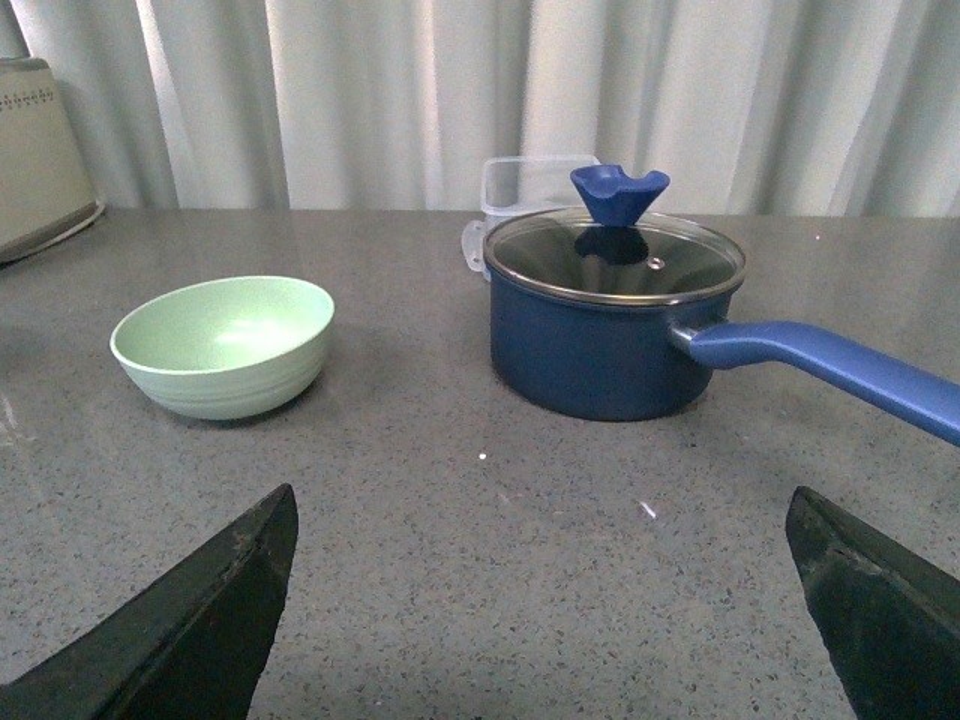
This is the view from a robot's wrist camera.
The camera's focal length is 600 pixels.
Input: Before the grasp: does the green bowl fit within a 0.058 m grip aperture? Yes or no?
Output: no
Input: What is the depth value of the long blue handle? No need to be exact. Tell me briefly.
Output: The long blue handle is at a depth of 0.26 m.
